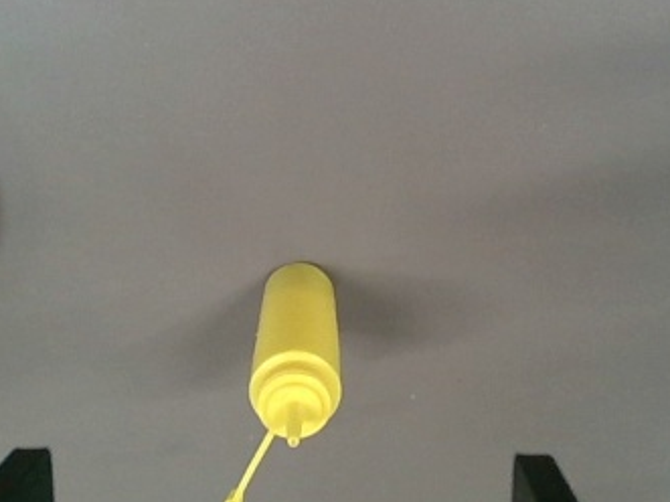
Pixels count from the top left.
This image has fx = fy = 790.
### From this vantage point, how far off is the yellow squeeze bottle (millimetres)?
414 millimetres

